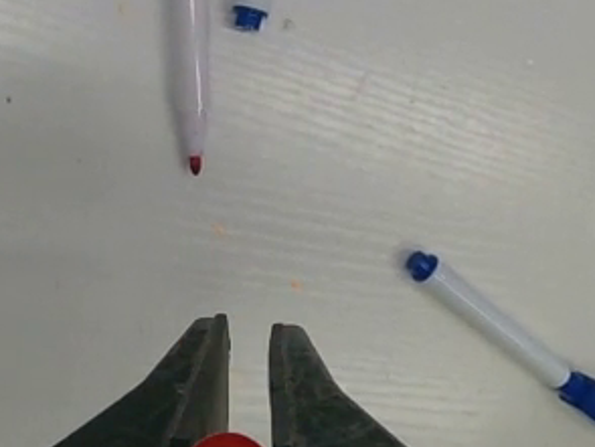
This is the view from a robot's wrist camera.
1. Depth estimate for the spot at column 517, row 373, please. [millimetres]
The depth is 267 millimetres.
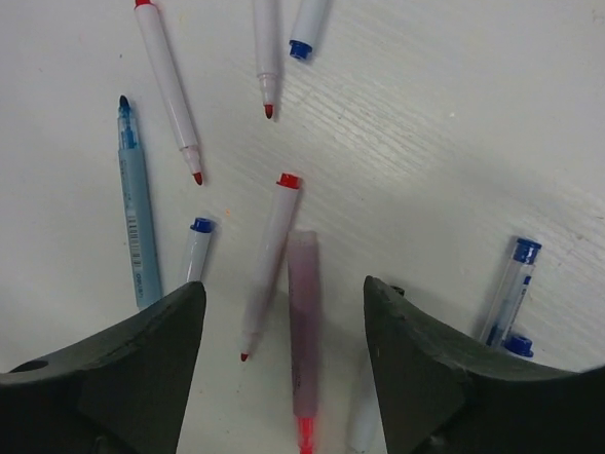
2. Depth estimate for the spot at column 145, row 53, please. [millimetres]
The depth is 190 millimetres.
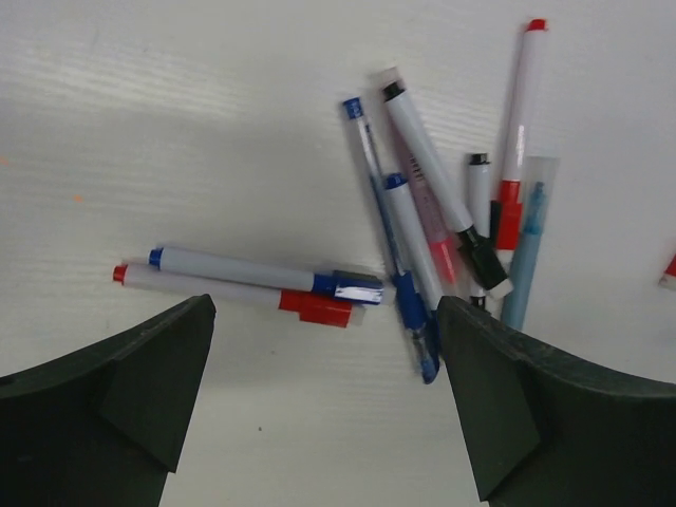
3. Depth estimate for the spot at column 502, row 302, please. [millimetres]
The depth is 224 millimetres.
